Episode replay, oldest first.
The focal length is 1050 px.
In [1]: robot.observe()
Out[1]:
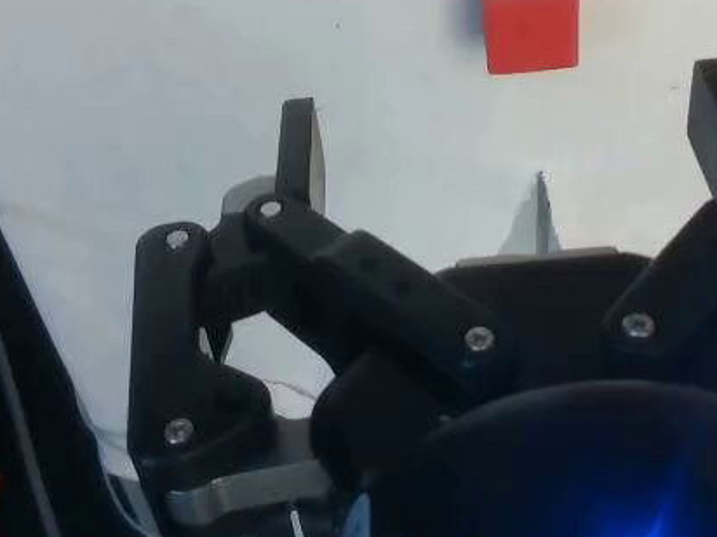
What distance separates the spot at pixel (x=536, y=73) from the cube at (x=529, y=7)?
9.5 centimetres.
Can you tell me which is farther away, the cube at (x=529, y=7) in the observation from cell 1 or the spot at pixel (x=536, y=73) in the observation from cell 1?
The spot at pixel (x=536, y=73) in the observation from cell 1.
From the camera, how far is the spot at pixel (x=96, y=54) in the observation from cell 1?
63.7 centimetres.
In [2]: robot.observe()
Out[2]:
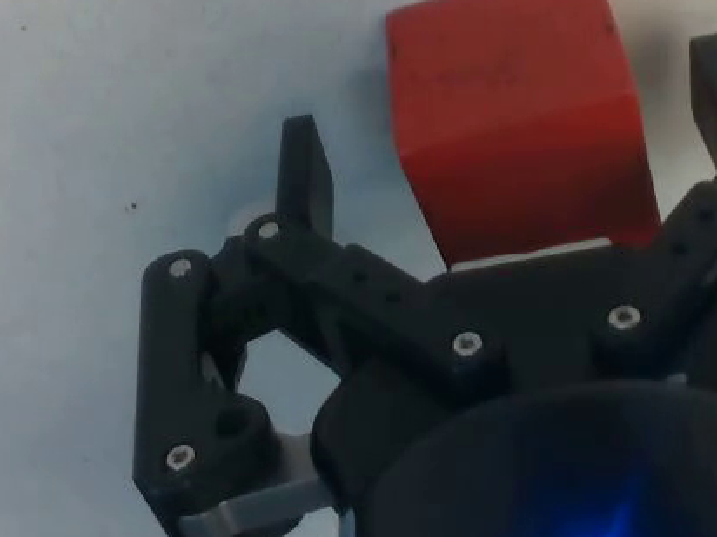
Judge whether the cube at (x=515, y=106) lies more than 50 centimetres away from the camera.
No.
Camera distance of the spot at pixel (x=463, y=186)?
22.1 centimetres.
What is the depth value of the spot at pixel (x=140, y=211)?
29.5 centimetres.
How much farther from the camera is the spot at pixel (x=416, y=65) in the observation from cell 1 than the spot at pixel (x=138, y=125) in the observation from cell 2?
36.1 centimetres.
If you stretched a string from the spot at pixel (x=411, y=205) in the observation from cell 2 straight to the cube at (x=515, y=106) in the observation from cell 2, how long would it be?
8.7 centimetres.
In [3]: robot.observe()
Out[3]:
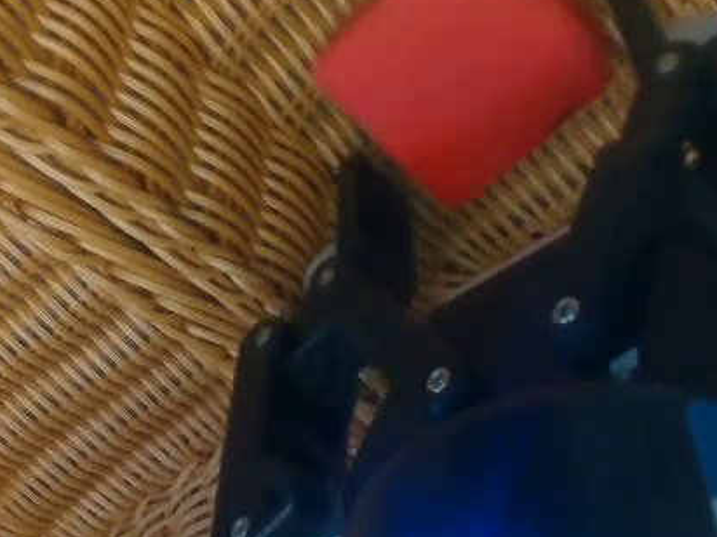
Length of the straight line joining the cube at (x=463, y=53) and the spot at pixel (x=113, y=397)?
19.8 centimetres.
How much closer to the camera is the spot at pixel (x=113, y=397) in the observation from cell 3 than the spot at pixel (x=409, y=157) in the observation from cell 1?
31.0 centimetres.
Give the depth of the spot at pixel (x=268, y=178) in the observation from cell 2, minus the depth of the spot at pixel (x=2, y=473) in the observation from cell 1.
-93.2 centimetres.
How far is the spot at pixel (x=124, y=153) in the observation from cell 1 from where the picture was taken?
69.3 centimetres.
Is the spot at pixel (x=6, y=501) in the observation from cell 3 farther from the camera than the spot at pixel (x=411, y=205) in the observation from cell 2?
Yes.
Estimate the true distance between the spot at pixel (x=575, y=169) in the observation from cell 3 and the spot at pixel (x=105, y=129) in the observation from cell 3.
14.2 centimetres.
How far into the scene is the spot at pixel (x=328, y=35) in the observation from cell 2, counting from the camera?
25.2 centimetres.
